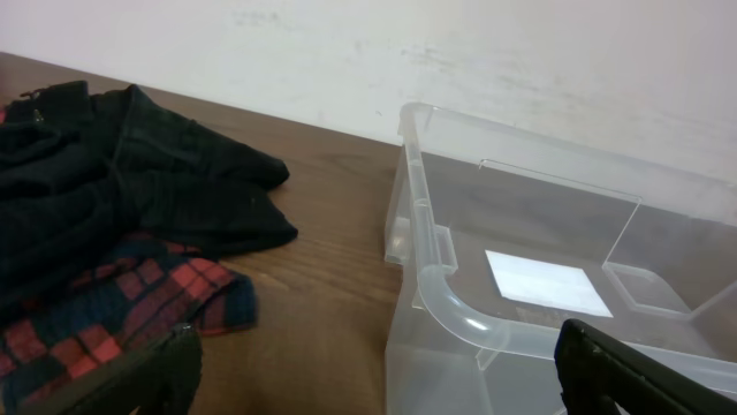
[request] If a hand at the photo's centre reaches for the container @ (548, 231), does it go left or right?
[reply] right
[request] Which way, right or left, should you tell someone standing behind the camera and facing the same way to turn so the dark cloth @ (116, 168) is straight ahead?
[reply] left
